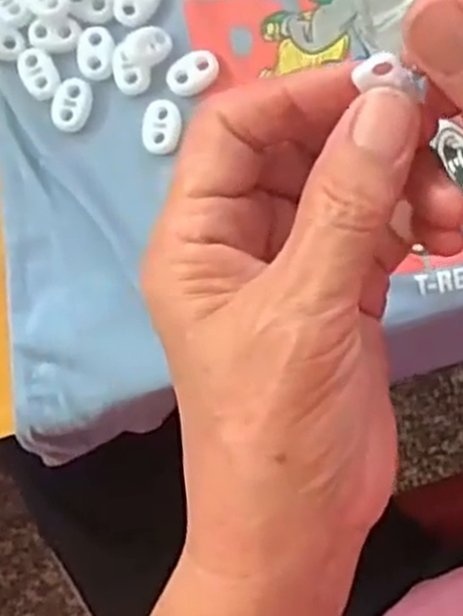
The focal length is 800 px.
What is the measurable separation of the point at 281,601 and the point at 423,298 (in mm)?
152

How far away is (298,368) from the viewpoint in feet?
0.608

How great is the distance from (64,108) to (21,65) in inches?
1.07

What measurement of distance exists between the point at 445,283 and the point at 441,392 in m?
0.545

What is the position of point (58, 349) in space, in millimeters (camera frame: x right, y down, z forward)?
(-72, 17, 341)

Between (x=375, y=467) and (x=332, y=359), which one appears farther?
(x=375, y=467)

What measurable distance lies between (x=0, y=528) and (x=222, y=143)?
2.595 ft

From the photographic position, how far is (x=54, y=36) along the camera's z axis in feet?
1.125

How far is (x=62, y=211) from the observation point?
0.343 meters

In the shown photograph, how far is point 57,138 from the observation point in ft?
1.124

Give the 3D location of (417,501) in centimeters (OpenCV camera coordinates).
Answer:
(12.0, 12.5, 51.8)

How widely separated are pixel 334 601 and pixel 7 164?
0.728 feet

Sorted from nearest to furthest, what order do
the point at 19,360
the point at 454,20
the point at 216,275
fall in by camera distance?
the point at 454,20
the point at 216,275
the point at 19,360

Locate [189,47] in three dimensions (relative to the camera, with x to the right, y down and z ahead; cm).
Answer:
(-1.8, -11.1, 33.9)

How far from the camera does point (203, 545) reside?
0.209 m

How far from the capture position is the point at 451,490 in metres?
0.522

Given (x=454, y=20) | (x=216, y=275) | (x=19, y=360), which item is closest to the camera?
(x=454, y=20)

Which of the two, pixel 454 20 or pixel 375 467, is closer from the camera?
pixel 454 20

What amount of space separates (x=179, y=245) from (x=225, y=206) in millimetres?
16

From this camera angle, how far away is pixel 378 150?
0.641ft

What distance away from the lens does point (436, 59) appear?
18.5 centimetres

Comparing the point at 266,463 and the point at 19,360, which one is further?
the point at 19,360

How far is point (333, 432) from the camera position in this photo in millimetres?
194
